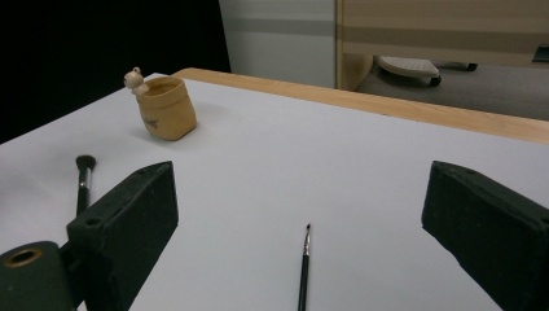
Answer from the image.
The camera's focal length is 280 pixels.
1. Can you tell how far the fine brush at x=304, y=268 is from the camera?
Its depth is about 23.9 centimeters.
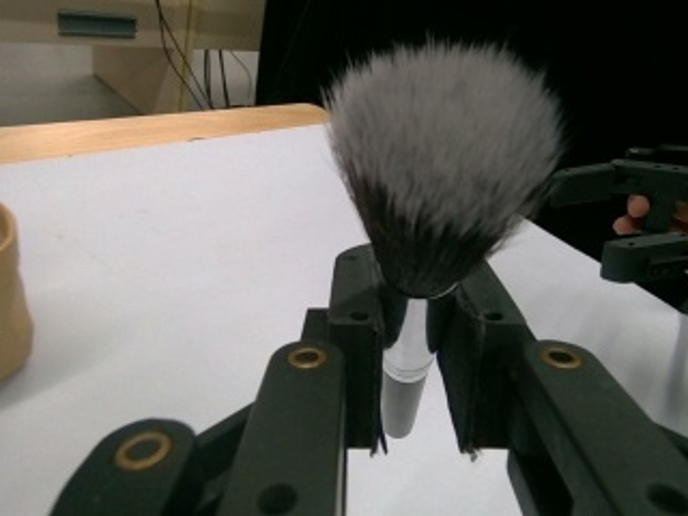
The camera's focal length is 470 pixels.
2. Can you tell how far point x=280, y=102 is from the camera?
Its depth is about 155.0 centimeters.
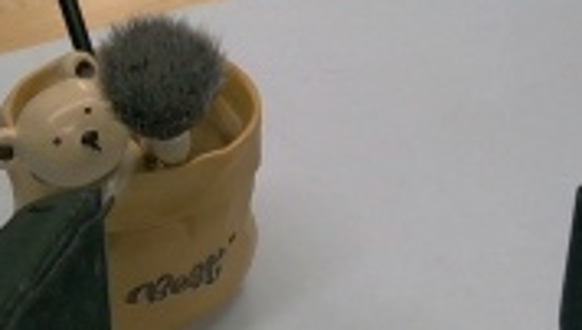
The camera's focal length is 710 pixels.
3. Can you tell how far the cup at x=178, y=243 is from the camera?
Its depth is about 20.8 centimeters.
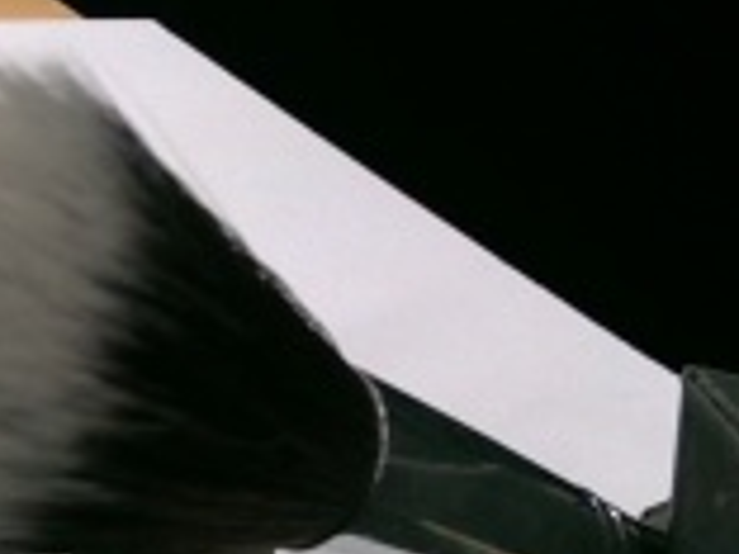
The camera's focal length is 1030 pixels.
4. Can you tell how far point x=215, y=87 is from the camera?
Its depth is about 55.9 centimeters.
